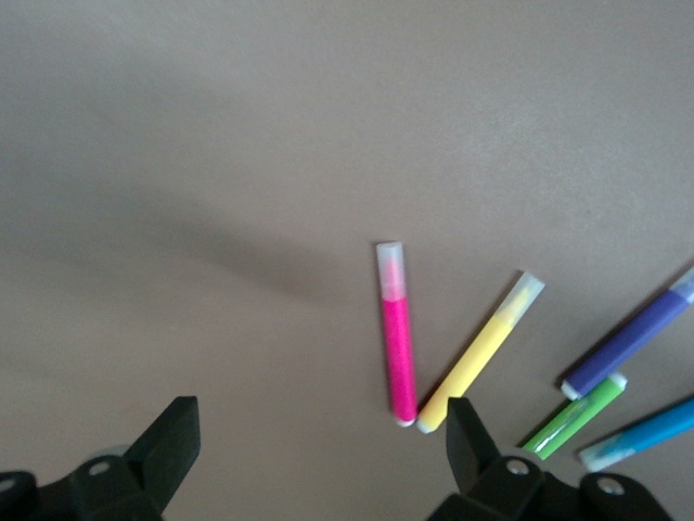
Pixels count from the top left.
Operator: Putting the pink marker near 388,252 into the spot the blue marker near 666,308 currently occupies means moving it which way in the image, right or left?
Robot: right
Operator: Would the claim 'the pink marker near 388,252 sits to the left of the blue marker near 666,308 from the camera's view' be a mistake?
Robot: no
